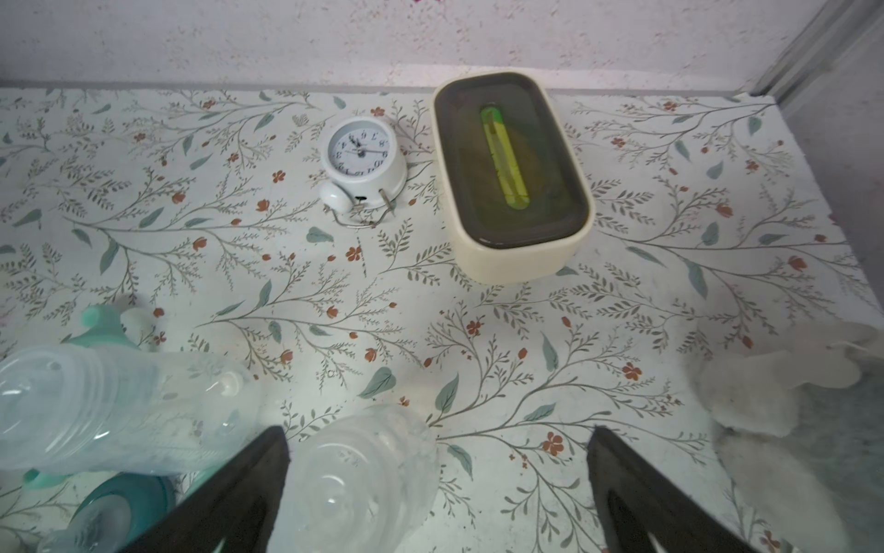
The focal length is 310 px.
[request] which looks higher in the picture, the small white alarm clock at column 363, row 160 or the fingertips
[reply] the small white alarm clock at column 363, row 160
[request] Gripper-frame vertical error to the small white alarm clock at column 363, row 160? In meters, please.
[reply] 0.039 m up
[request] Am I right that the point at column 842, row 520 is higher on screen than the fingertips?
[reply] no
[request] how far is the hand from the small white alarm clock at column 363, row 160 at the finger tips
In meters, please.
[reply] 0.296 m
